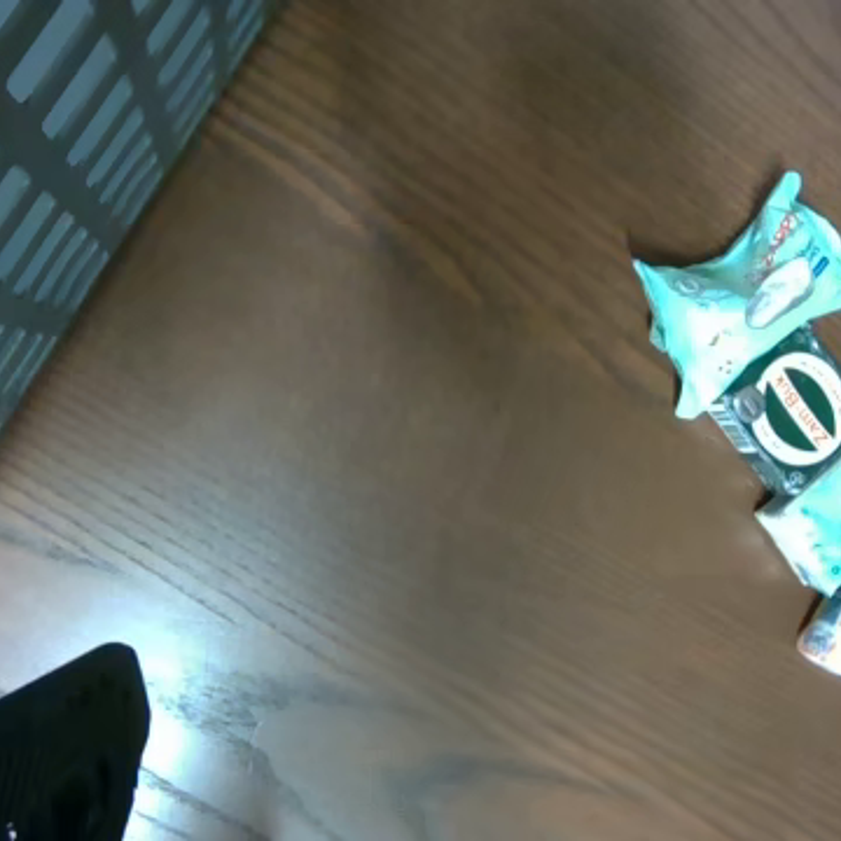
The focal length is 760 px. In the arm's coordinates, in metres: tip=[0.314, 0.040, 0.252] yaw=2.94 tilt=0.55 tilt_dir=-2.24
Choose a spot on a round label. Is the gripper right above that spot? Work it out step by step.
Round label: at (809, 409)
Where the gripper would land: (351, 512)
Offset right in the image ~ 0.220 m
Offset up in the image ~ 0.050 m
Image right, in the arm's axes = (cos(yaw), sin(yaw)) = (cos(2.94), sin(2.94)) = (-0.980, 0.200)
Image up, in the arm's axes = (-sin(yaw), cos(yaw)) = (-0.200, -0.980)
Move = offset right * image right + offset up * image up = 0.220 * (-0.980, 0.200) + 0.050 * (-0.200, -0.980) = (-0.226, -0.005) m
Goal = tip + move = (0.314, 0.040) + (-0.226, -0.005) = (0.088, 0.035) m
Length of the move = sqrt((-0.226)**2 + (-0.005)**2) = 0.226 m
Lined up (within 0.02 m)? 0.226 >= 0.02, so no
